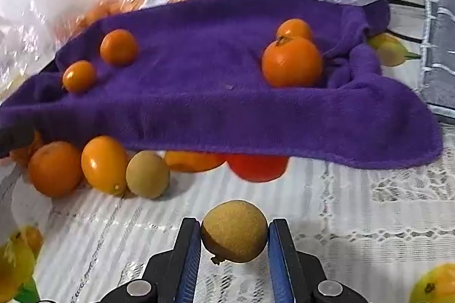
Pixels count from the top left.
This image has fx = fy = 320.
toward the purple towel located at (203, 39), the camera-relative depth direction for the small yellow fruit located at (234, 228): farther
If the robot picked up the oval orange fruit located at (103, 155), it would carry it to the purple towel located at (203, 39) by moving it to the right in the frame.
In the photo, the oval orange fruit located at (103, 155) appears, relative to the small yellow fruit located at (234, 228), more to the left.
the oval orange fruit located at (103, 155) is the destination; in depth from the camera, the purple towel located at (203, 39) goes closer
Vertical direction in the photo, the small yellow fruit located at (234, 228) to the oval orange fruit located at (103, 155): up.
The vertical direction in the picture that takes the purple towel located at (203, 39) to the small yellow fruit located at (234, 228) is down.
